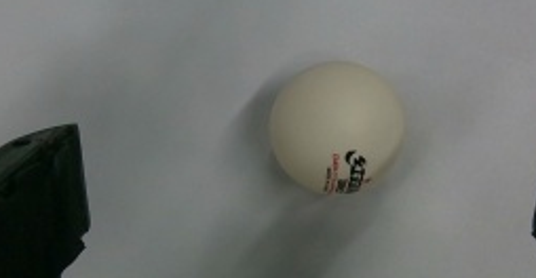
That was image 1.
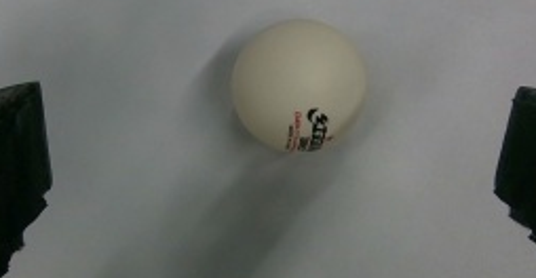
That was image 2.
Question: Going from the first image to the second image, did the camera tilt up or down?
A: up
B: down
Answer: B

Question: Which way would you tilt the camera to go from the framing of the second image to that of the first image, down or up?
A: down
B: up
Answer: B

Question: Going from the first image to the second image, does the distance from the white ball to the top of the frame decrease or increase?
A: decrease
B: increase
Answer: A

